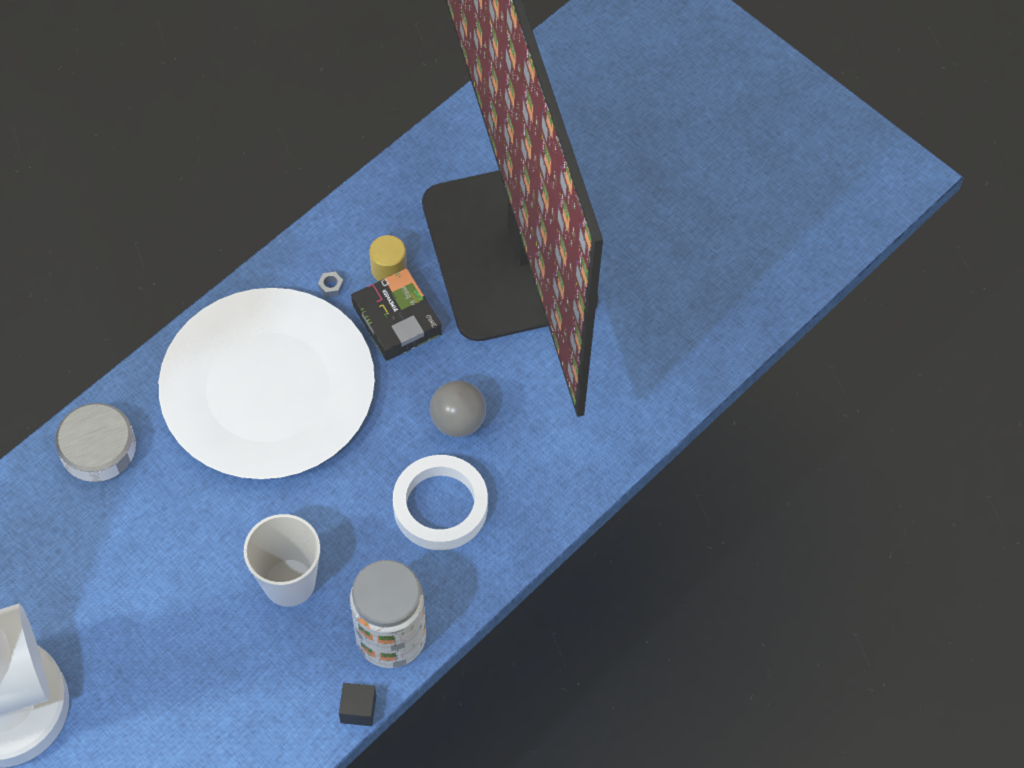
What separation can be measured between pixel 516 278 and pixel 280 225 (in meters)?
0.85

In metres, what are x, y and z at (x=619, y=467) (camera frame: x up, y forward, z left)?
(-0.094, 2.211, -0.121)

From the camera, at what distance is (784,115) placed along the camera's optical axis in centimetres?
243.6

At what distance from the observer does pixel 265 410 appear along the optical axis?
2.23m

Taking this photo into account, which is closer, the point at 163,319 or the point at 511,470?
the point at 511,470

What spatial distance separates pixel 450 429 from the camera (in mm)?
2186

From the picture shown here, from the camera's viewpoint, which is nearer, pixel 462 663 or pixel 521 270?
pixel 521 270

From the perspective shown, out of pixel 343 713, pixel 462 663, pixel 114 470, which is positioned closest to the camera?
pixel 343 713

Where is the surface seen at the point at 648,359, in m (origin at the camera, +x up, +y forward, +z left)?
(0.028, 2.275, -0.158)

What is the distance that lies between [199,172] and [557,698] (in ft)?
3.38

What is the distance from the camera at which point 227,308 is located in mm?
2281

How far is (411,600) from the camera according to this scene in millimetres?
1992

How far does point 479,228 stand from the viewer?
92.20 inches

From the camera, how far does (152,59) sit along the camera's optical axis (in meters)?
3.22

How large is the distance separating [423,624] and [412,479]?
18.8cm

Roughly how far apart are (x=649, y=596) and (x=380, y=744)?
435 mm

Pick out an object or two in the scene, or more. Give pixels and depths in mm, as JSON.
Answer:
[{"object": "ball", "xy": [458, 408], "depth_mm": 2175}, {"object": "can", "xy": [95, 442], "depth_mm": 2177}]

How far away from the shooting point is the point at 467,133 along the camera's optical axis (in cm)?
241.7
